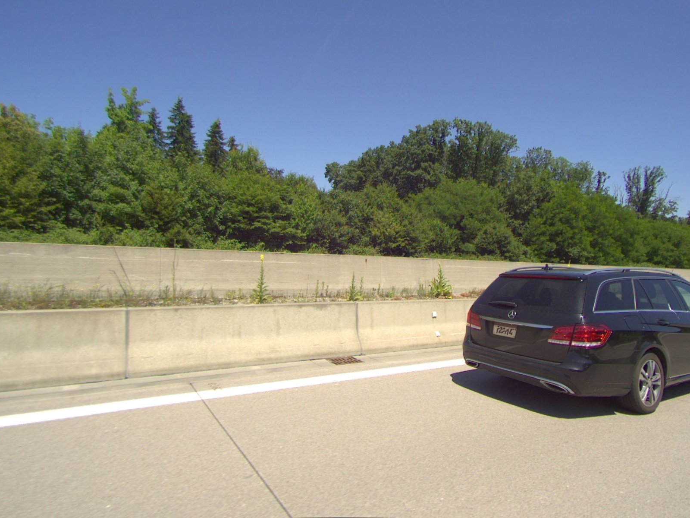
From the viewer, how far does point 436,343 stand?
3.18 m

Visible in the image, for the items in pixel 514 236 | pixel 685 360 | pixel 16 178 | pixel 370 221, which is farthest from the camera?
pixel 514 236

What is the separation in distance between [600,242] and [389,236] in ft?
104

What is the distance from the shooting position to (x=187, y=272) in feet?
26.4

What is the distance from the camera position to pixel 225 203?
31.3 metres

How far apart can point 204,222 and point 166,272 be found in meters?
24.2

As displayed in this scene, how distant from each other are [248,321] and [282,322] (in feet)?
1.83

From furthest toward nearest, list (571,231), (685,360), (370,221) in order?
1. (571,231)
2. (370,221)
3. (685,360)

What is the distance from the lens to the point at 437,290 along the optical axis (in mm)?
3322

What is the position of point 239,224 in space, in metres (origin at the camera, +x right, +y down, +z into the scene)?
(-7.70, -2.44, 31.02)

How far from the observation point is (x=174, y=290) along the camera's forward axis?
7.80m

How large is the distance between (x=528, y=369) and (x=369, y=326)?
5.29 feet

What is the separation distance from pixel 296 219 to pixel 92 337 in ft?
89.8

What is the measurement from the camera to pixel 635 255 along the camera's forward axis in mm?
66850

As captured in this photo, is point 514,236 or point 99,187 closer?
point 99,187

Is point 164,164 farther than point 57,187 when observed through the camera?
Yes

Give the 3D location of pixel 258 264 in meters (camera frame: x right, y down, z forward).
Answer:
(-1.78, 0.12, 8.72)

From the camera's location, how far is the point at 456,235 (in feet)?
193

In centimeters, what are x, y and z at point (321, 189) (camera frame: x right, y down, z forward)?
(-198, -569, 3615)

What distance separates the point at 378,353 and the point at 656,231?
84.4 m

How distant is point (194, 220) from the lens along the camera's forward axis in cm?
2980

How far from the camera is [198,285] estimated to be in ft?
26.7

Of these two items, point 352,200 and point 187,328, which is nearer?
point 187,328
